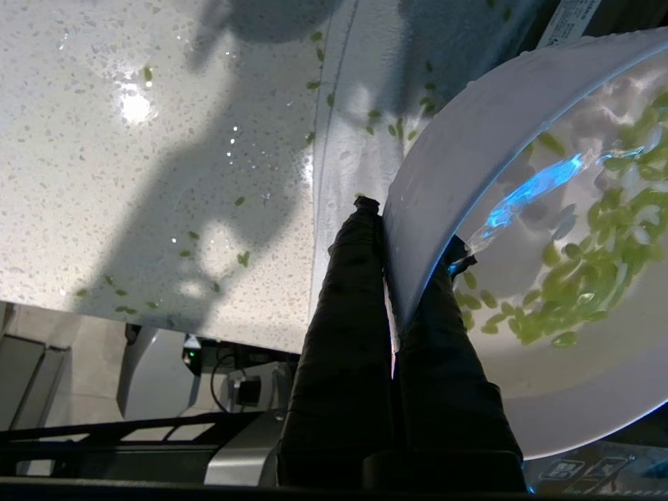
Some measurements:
what depth is the point at (x=181, y=35) at
Answer in a sentence. Answer: From the viewpoint of this photo, the point at (x=181, y=35) is 0.280 m away.
distance from camera to the point at (x=572, y=362)? Tell me briefly. Answer: The depth of the point at (x=572, y=362) is 0.164 m.
How far does the camera sit from the point at (x=350, y=323)? Answer in a sentence. Answer: From where the picture was taken, the point at (x=350, y=323) is about 0.092 m away.
Depth reading at the point at (x=529, y=441)? Tell me briefly. Answer: The point at (x=529, y=441) is at a depth of 0.158 m.
What distance is the point at (x=7, y=182) from the camera at? Tell me briefly. Answer: The camera depth at the point at (x=7, y=182) is 0.290 m.
ok so the point at (x=10, y=413) and the point at (x=238, y=314), which one is further away from the camera in this shot
Answer in a sentence. Answer: Comparing how far the point at (x=10, y=413) and the point at (x=238, y=314) are from the camera, the farther is the point at (x=10, y=413).
If I drew a straight line from the point at (x=10, y=413) to the point at (x=529, y=441), how long would it be? Answer in a sentence. Answer: The point at (x=10, y=413) and the point at (x=529, y=441) are 1.296 m apart.
